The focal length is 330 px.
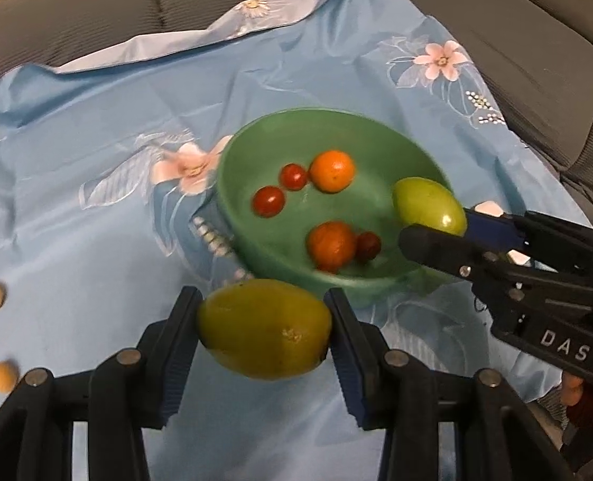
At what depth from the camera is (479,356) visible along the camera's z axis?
249 mm

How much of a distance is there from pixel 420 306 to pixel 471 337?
0.193 feet

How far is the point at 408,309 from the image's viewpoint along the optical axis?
10.87 inches

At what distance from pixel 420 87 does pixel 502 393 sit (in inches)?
24.65

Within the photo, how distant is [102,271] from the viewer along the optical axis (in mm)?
256

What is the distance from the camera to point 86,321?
0.23 meters

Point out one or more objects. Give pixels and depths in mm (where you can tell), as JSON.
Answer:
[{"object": "grey sectional sofa", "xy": [530, 44]}, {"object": "light blue flowered cloth", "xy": [65, 185], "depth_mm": 286}]

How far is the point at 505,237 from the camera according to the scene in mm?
152

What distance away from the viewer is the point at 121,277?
25.8 cm

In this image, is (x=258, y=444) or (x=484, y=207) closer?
(x=258, y=444)

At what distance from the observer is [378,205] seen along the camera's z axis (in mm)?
343

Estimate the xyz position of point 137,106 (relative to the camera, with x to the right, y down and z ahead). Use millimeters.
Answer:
(-226, -190, 395)

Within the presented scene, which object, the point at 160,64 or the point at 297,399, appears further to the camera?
the point at 160,64

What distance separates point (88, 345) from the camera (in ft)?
0.71

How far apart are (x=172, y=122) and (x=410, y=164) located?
0.29 metres

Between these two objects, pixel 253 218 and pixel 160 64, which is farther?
pixel 160 64

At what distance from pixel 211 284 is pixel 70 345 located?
5.38 inches

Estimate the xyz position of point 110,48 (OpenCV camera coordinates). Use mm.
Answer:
(-303, -315, 400)
